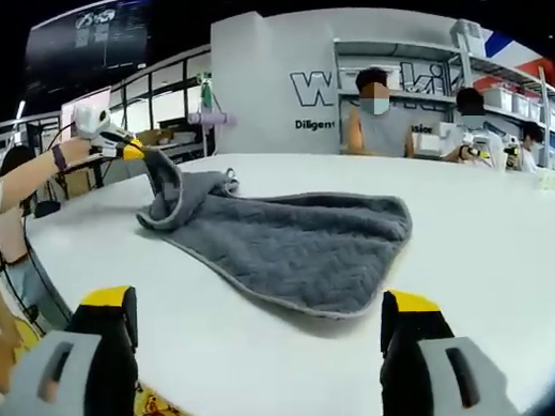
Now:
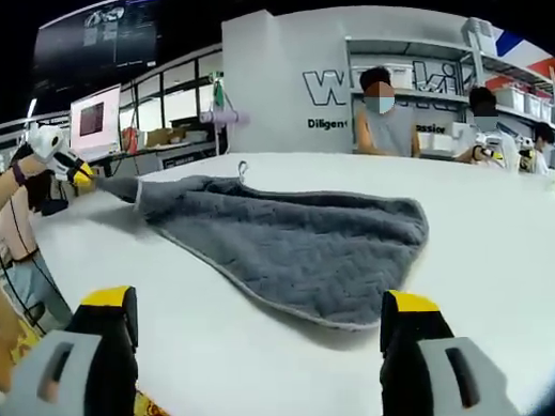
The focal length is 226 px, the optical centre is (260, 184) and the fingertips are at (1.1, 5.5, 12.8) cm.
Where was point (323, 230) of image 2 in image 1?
[310, 228]
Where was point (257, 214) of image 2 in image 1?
[246, 213]
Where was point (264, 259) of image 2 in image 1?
[254, 256]
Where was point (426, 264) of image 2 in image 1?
[408, 259]
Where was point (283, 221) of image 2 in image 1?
[272, 220]
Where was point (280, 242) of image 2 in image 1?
[269, 240]
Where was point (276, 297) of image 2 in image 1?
[265, 290]
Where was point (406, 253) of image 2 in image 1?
[390, 249]
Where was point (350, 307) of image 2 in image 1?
[335, 299]
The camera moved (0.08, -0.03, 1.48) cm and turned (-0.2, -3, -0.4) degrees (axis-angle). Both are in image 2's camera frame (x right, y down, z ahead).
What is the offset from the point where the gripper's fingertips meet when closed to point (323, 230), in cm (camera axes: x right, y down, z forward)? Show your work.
Match in image 1: (310, 228)
Lens distortion: small
Without the rotation = (310, 228) rotated by (0.2, 3, 0.4) degrees = (322, 228)
Parallax in y = 228 − 230 = -2 px, too small to triangulate
Depth by eye ≈ 30.5 cm
Right of the camera ≈ 8.9 cm
Down from the camera ≈ 6.5 cm
Offset = (right, down, depth) − fingertips = (8.9, 6.5, 30.5) − (1.1, 5.5, 12.8) = (7.8, 1.0, 17.7) cm
Is that point where the fingertips would close? no
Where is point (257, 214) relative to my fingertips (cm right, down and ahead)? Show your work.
Match in image 1: (246, 213)
Lens distortion: small
Without the rotation = (246, 213) rotated by (0.2, 3, 0.4) degrees = (258, 212)
Parallax in y = 212 − 214 = -2 px, too small to triangulate
Depth by eye ≈ 35.0 cm
Right of the camera = (x − centre x) × depth / focal length = (257 − 260) × 35.0 / 226 = -0.5 cm
Down from the camera = (y − centre y) × depth / focal length = (214 − 184) × 35.0 / 226 = 4.6 cm
Offset = (right, down, depth) − fingertips = (-0.5, 4.6, 35.0) − (1.1, 5.5, 12.8) = (-1.6, -0.9, 22.2) cm
Is that point where the fingertips would close? no
